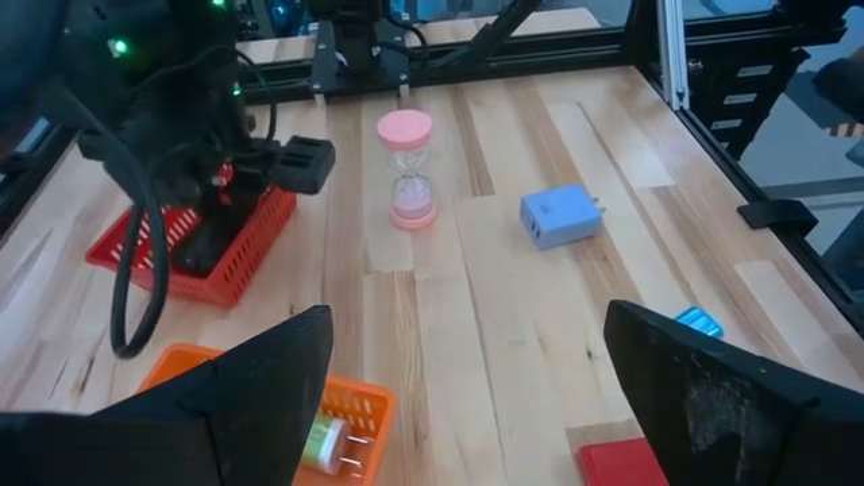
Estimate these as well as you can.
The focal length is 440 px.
Which way, left or right, should a helper shove the light-blue charger, as seen by the camera, so the gap between it and the gripper shrinks?
Answer:
left
Someone named the side of the pink hourglass that the light-blue charger is on and got it wrong. Which side did they name, left or right?
Answer:
left
